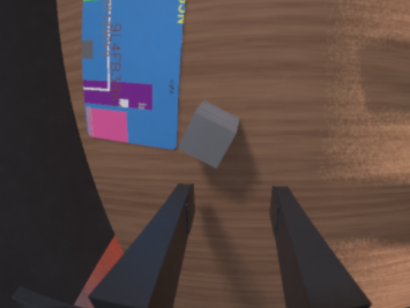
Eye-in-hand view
Pixel (126, 143) is at a depth of 13.4 centimetres.
From where the picture was taken, the card at (133, 55) is about 11.1 centimetres away.
Seen from the camera, the cube at (209, 134) lies at a depth of 10.2 centimetres.
In this image, the depth of pixel (299, 200) is roughly 13.0 centimetres.
The distance from the camera to pixel (166, 88) is 11.5 centimetres.
Between pixel (70, 262) and pixel (29, 30), the one more in the foreground is pixel (29, 30).
Along the camera's viewing axis, pixel (21, 190) is 28.5 centimetres out.
Along the camera's viewing axis, pixel (46, 25) is 30.5 centimetres out.
